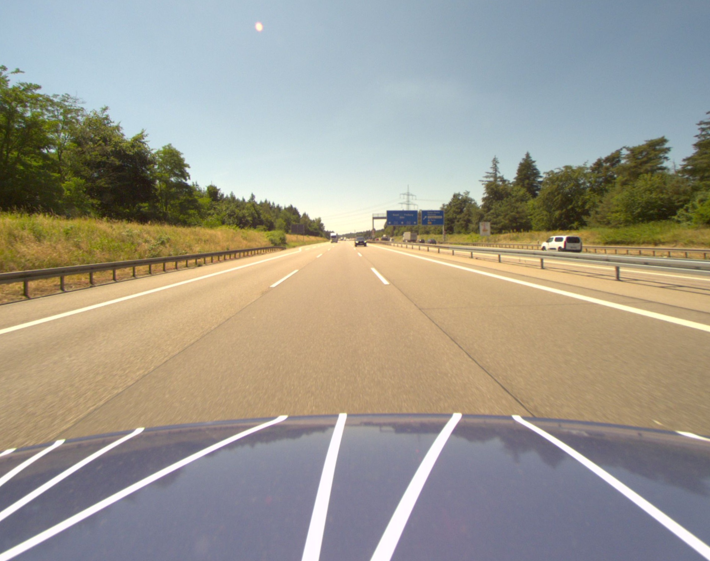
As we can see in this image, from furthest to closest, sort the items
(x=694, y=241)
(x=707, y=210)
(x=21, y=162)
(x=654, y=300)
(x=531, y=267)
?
(x=707, y=210)
(x=694, y=241)
(x=21, y=162)
(x=531, y=267)
(x=654, y=300)

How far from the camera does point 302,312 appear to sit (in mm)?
7737

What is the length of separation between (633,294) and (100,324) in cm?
1278

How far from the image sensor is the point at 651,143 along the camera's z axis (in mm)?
53364

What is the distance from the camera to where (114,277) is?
14.1m

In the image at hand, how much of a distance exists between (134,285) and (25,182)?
16402 mm

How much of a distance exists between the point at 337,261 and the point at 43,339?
18.2m

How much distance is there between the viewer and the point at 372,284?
1190 cm

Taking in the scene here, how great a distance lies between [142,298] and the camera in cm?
1069

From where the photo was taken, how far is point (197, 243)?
96.8 ft

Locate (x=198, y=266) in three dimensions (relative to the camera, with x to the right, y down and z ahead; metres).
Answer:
(-10.35, -1.01, 21.84)

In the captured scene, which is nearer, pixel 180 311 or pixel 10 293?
pixel 180 311

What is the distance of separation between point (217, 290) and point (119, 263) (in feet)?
29.7

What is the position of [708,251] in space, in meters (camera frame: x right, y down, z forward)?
(25.31, -2.21, 25.12)

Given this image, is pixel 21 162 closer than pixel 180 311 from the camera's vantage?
No

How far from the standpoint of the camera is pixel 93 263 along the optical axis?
49.0 feet

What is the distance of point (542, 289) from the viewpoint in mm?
10031

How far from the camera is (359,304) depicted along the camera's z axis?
28.1 ft

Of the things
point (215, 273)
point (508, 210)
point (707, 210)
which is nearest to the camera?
point (215, 273)

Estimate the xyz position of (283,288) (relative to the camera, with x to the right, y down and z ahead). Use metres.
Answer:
(-2.44, 0.24, 11.45)

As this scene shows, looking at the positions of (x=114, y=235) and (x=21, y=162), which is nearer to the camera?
(x=114, y=235)

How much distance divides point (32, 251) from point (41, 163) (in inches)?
715

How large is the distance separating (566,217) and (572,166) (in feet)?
36.8
